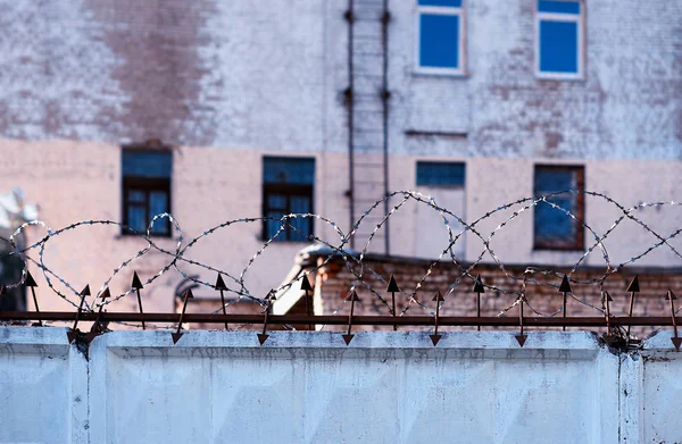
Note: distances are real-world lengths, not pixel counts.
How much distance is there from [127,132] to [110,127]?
0.91ft

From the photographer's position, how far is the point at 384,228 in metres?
36.7

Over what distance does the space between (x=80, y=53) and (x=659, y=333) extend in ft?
74.0

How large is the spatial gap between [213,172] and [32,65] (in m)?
3.29

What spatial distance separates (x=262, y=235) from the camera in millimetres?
36358

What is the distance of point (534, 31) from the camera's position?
37978mm

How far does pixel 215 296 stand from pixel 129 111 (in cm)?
350

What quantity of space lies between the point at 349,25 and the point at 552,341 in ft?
74.6

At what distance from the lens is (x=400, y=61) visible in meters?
37.2

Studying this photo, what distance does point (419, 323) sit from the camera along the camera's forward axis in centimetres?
1441

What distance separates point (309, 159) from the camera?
3689 centimetres

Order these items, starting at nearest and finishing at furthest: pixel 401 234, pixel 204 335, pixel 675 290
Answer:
pixel 204 335 < pixel 675 290 < pixel 401 234

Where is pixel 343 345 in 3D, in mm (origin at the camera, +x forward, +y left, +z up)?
(14402, -18, -779)

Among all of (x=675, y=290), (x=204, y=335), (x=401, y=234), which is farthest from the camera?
(x=401, y=234)

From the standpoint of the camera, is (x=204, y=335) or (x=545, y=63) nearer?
(x=204, y=335)

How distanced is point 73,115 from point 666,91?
33.0ft

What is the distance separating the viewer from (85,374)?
14.2 m

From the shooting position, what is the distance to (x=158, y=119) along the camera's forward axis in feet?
118

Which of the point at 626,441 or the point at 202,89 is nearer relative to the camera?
the point at 626,441

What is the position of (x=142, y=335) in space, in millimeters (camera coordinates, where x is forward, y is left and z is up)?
(14300, 1239, -710)

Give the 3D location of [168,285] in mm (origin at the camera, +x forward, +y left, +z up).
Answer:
(35611, 2679, -990)

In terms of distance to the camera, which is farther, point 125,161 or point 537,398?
point 125,161

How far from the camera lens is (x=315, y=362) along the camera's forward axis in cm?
1447
